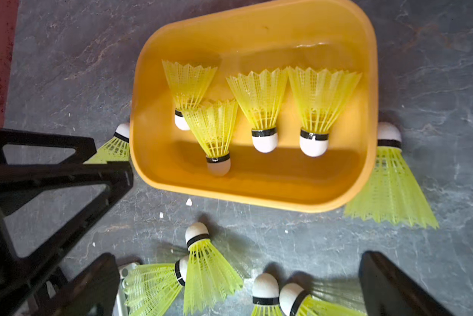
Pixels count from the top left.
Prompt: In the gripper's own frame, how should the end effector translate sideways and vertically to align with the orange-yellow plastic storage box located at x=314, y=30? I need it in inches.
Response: right by 2.9 inches, then up by 2.1 inches

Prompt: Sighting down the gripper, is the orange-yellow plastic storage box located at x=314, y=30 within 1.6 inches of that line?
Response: no

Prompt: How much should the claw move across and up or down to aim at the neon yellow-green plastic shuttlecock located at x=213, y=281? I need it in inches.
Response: left by 1.0 inches, then down by 5.9 inches

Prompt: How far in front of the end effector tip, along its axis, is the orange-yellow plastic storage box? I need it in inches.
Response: 7.9 inches

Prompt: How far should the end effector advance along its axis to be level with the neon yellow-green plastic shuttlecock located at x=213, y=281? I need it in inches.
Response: 3.7 inches

